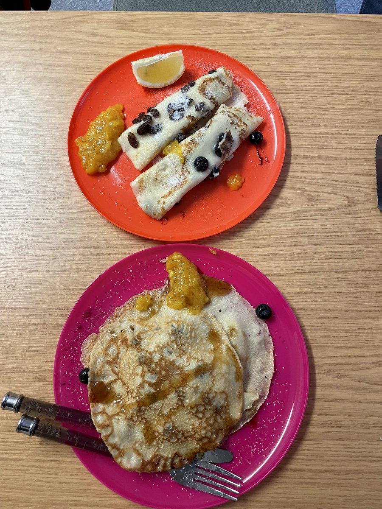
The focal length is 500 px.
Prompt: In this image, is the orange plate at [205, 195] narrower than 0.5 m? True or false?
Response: true

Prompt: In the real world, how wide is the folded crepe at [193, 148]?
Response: Just about 0.052 m.

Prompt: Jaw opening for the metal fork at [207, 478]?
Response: Around 0.028 m across.

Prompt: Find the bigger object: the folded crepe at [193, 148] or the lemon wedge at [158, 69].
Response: The folded crepe is the larger one.

